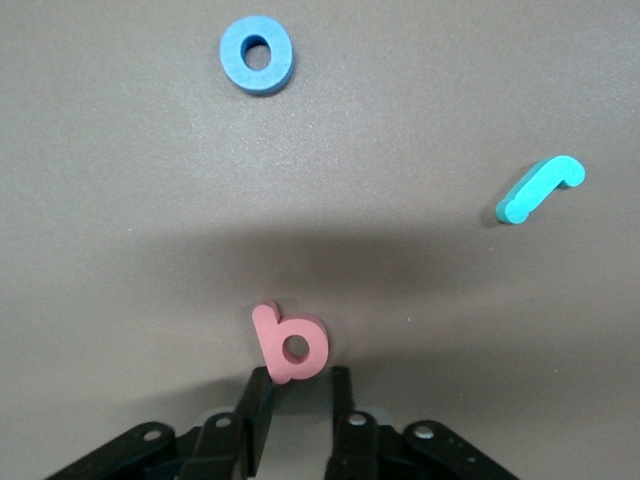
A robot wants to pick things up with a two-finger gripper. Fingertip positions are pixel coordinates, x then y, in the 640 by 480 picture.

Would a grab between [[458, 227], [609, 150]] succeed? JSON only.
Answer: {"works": true}

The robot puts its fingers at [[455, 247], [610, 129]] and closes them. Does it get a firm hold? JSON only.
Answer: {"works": true}

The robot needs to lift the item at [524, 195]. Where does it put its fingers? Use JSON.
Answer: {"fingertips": [[508, 146], [554, 228]]}

